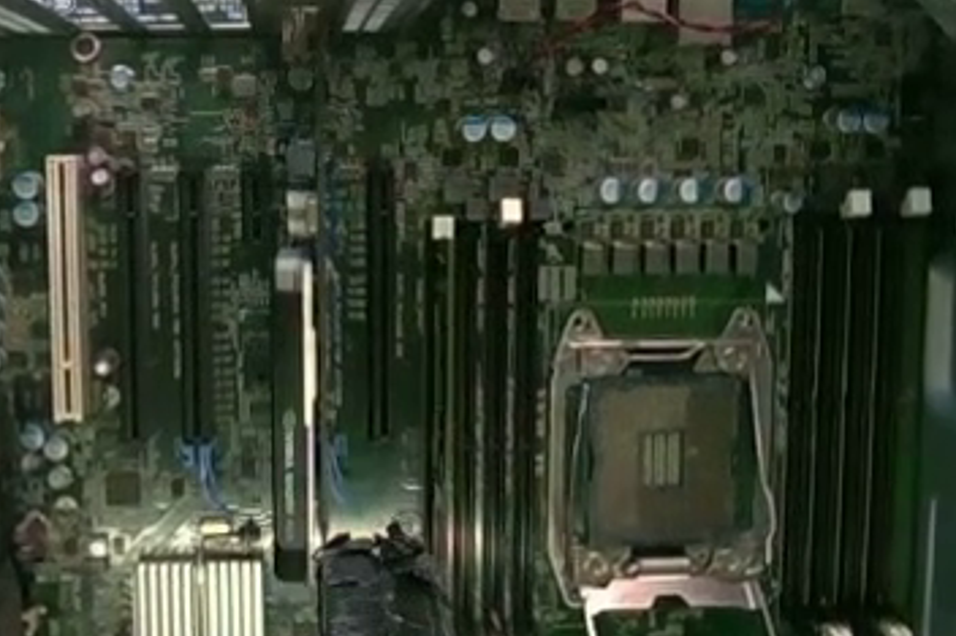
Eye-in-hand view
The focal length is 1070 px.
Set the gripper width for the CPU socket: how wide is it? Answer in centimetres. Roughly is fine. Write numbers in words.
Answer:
Seven centimetres.
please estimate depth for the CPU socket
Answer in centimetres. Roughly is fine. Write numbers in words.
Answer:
Thirty-six centimetres.
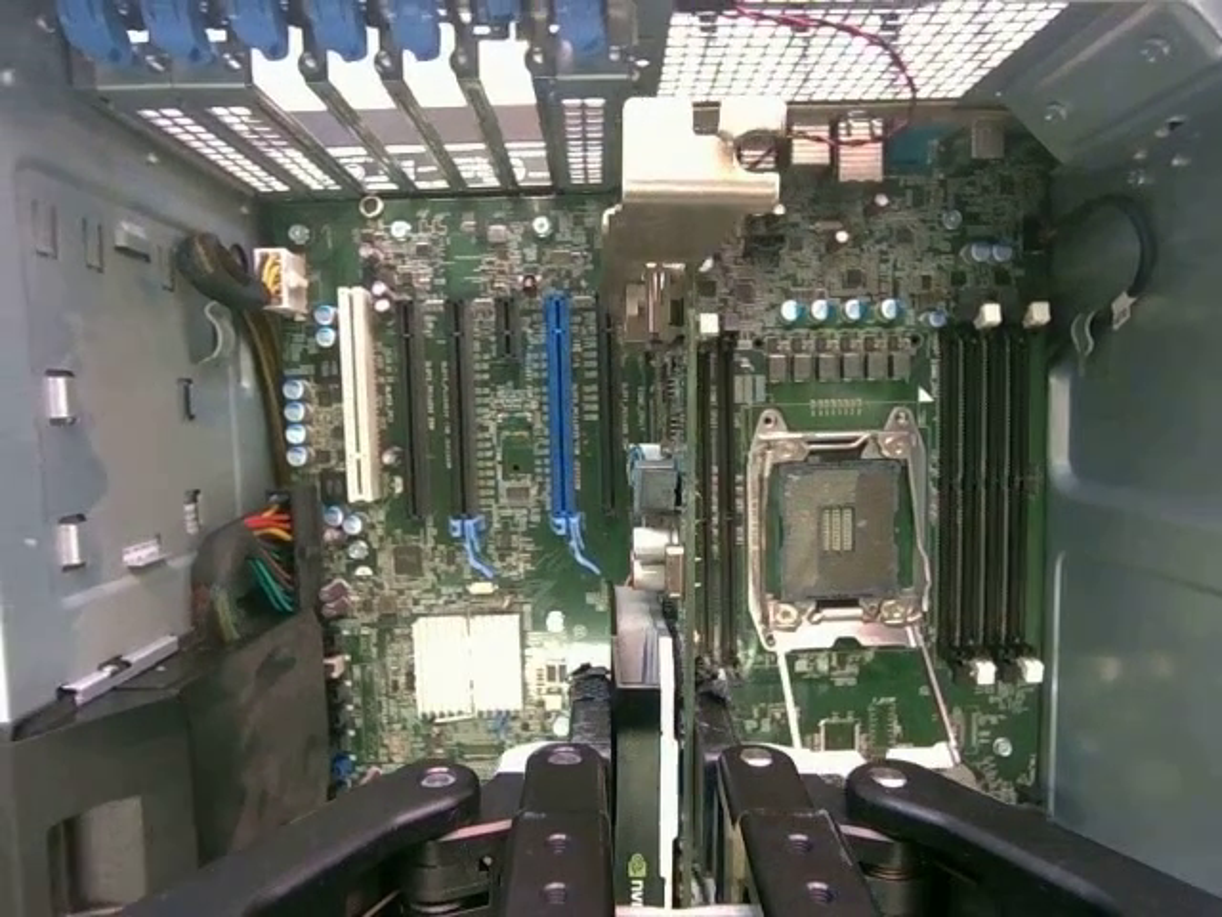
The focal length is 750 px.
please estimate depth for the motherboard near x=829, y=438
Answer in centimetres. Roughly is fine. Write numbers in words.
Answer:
Thirty-two centimetres.
